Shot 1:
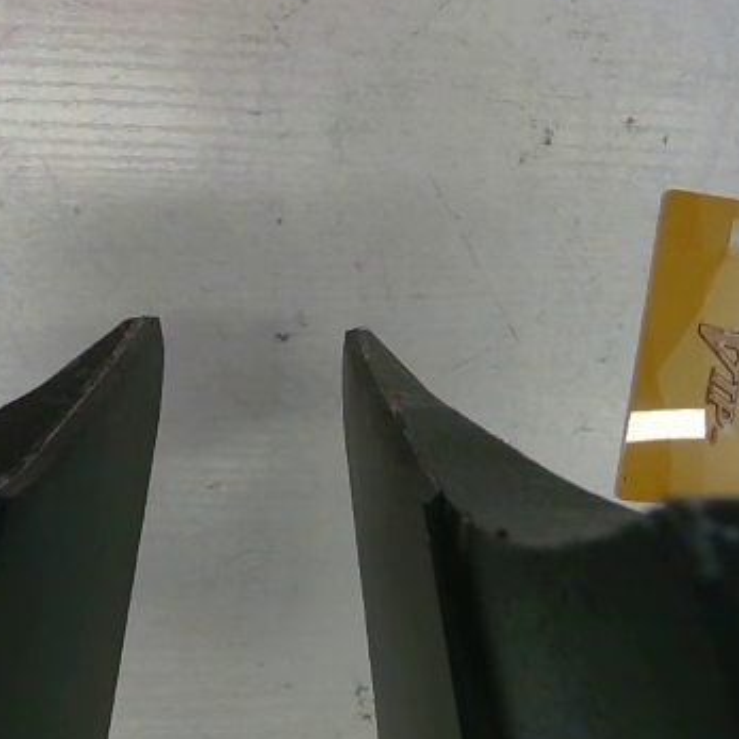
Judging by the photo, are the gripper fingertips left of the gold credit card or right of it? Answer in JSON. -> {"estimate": "left"}
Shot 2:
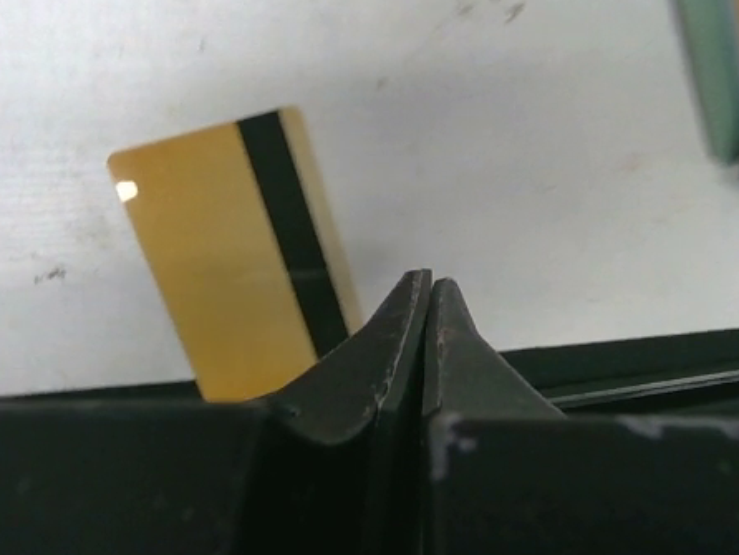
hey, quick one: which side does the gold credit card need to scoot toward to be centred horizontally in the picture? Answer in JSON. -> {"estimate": "right"}
